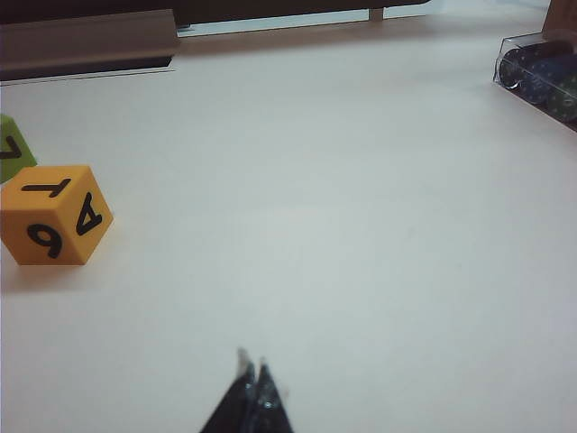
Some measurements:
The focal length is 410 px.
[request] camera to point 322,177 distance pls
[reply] It's about 350 millimeters away.
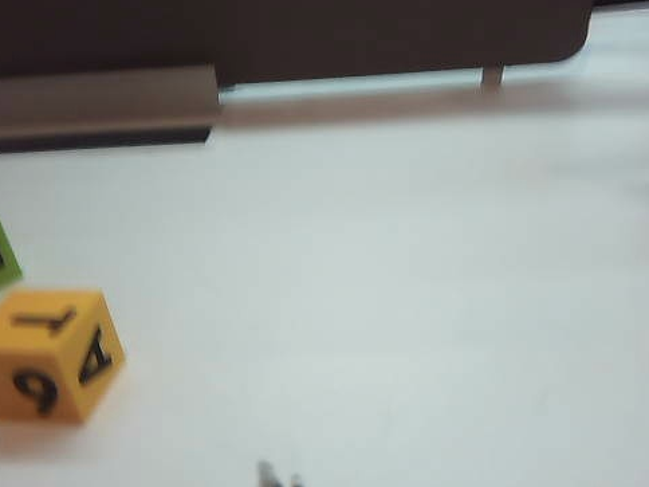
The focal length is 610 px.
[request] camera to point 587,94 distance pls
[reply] It's about 679 millimeters away.
